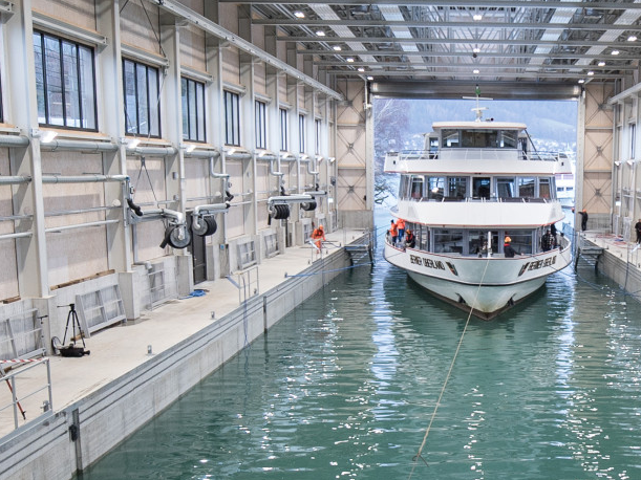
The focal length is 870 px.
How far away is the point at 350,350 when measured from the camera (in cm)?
1859

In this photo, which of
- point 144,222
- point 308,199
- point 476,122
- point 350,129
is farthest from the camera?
point 350,129

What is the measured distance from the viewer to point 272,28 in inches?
1249

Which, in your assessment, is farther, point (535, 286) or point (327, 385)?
point (535, 286)

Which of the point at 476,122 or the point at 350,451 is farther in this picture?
the point at 476,122

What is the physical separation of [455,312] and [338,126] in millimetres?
25455

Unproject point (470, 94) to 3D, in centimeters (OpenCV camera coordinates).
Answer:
(757, -710, 4274)

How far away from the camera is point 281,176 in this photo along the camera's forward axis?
33569 mm

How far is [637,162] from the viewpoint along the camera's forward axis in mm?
36638

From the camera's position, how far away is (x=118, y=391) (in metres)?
12.9

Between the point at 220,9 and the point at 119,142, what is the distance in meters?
10.0

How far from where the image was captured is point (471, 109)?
6887cm

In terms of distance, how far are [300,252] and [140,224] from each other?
47.1 ft

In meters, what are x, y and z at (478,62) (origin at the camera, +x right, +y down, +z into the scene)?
(7.07, -7.70, 37.90)

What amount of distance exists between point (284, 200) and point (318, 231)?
156 cm

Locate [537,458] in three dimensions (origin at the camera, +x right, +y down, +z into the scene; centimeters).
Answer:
(293, 294, 1118)

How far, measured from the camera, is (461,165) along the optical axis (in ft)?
78.8

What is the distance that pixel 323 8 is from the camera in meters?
27.4

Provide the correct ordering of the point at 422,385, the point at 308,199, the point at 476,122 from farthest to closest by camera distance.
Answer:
the point at 308,199 → the point at 476,122 → the point at 422,385

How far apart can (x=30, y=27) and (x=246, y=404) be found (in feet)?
22.0

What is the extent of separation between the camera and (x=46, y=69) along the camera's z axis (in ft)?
53.3

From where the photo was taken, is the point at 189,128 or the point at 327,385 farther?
the point at 189,128

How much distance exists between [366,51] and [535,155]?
11958 millimetres
